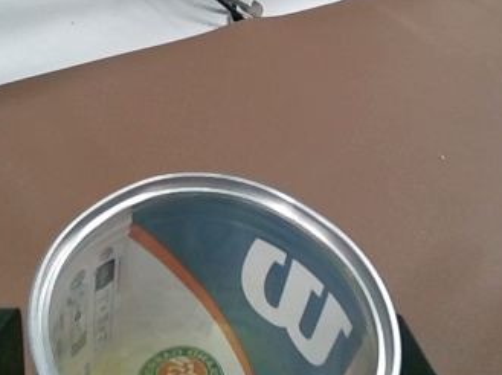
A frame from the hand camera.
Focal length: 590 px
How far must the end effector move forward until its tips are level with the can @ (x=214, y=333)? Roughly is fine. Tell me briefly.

About 1 centimetre, forward only.

